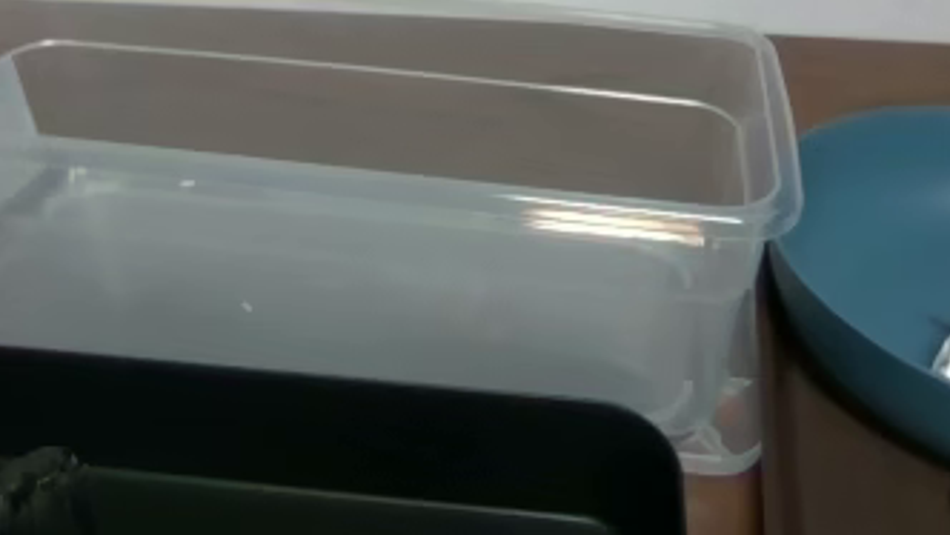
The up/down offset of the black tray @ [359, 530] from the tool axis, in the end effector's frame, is 0.151 meters down.
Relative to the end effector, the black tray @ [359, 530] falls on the left.
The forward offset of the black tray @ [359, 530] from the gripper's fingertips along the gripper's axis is 0.133 meters.
